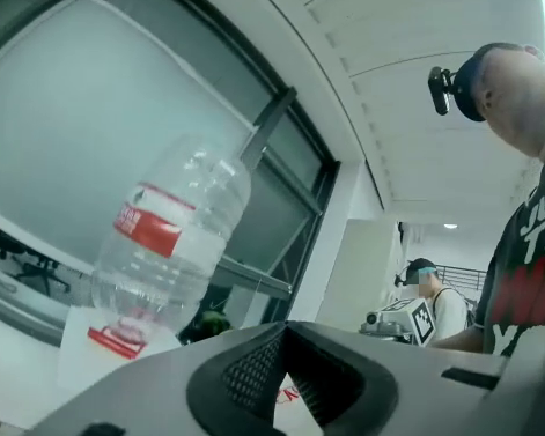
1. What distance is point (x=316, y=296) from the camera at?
124.3cm
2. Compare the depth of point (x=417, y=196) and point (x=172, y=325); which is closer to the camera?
point (x=172, y=325)
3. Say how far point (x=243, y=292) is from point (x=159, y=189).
117.9cm
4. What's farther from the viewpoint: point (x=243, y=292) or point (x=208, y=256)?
point (x=243, y=292)
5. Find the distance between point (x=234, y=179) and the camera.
36.8cm
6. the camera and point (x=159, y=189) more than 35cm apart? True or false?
false
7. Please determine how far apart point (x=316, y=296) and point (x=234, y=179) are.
119.5cm
